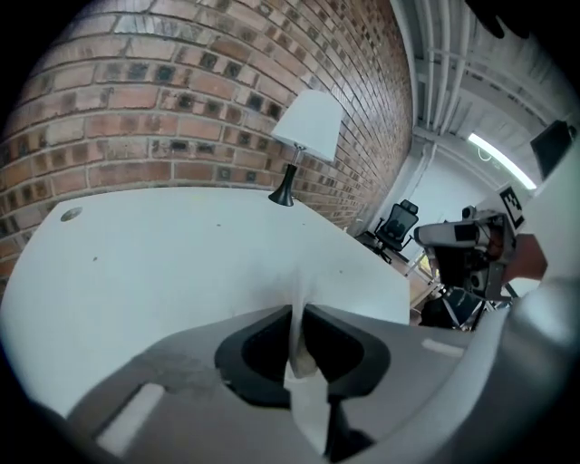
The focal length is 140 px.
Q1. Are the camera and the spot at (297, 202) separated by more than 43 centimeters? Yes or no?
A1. Yes.

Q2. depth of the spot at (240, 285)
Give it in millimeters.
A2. 166 millimeters.

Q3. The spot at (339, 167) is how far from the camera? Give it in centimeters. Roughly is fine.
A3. 81 centimeters.

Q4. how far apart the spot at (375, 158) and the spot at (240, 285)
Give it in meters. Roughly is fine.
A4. 1.54 meters.

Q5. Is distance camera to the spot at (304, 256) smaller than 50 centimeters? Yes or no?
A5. Yes.

